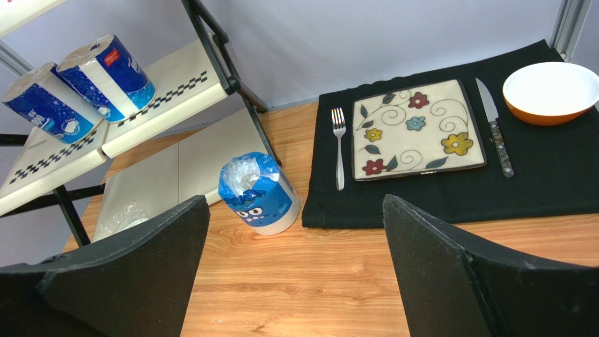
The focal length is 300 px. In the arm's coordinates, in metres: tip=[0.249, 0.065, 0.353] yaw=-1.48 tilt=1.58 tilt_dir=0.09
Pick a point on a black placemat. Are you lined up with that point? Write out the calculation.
Black placemat: at (552, 188)
Where the gripper would land if lowered vertically: (389, 336)
Error right in the picture: about 0.255 m
Error up in the picture: about 0.162 m
Picture right, in the arm's axes = (cos(yaw), sin(yaw)) = (cos(-1.48), sin(-1.48)) = (0.091, -0.996)
Picture up, in the arm's axes = (-sin(yaw), cos(yaw)) = (0.996, 0.091)
Move = error right * picture right + error up * picture up = 0.255 * (0.091, -0.996) + 0.162 * (0.996, 0.091) = (0.185, -0.239) m
Goal = tip + move = (0.249, 0.065) + (0.185, -0.239) = (0.434, -0.174) m
Distance to move = sqrt(0.185^2 + (-0.239)^2) = 0.302 m
Lined up (within 0.02 m)? 0.302 >= 0.02, so no
